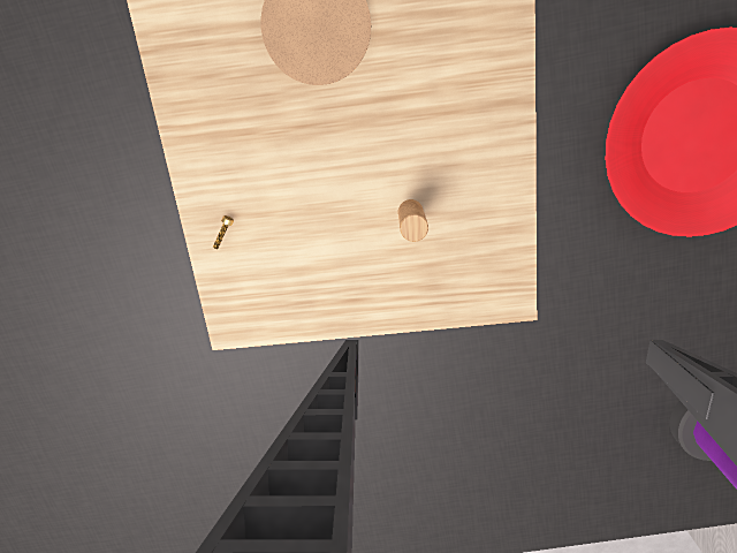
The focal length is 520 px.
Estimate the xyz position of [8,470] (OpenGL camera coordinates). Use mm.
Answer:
(-443, -239, -637)

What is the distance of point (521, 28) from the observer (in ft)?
1.487

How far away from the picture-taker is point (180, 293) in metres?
0.549

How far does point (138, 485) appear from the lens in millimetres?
639

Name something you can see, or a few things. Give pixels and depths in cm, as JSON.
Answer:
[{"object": "cylinder", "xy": [412, 220], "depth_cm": 44.9}, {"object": "coaster", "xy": [316, 37], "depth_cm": 45.6}, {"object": "plate", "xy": [679, 138], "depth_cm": 47.9}, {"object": "bolt", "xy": [222, 230], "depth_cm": 51.5}]

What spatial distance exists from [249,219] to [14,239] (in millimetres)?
246

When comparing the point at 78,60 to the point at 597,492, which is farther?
the point at 597,492

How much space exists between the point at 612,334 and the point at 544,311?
79 mm

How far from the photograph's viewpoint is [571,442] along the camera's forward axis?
23.68 inches

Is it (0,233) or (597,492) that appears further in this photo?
(597,492)

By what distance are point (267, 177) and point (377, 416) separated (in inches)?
11.55

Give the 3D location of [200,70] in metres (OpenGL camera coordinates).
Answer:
(-0.153, 0.187, -0.472)

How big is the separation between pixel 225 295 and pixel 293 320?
0.076m

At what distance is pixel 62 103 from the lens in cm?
48.6

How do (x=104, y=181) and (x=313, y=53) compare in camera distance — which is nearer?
(x=313, y=53)

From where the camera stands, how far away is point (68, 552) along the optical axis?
0.681 meters

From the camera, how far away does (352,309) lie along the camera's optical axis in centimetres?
55.0

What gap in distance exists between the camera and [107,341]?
0.571m
